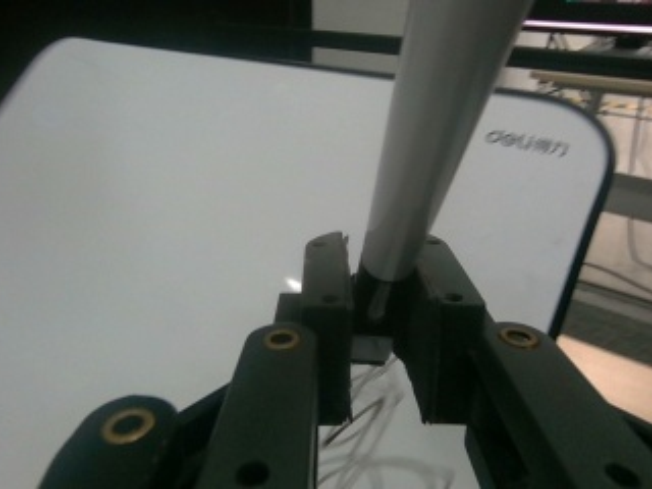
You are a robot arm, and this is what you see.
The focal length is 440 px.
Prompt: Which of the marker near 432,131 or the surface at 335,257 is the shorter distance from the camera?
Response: The marker near 432,131, I think.

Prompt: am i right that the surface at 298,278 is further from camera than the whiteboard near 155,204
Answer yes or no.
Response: No

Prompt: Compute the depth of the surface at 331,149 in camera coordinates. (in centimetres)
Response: It's 20.8 centimetres away.

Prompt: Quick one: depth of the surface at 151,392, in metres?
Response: Close to 0.190 metres.

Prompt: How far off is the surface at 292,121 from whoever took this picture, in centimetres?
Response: 22.5 centimetres, roughly.

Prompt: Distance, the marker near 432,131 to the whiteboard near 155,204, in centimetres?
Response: I get 20.9 centimetres.

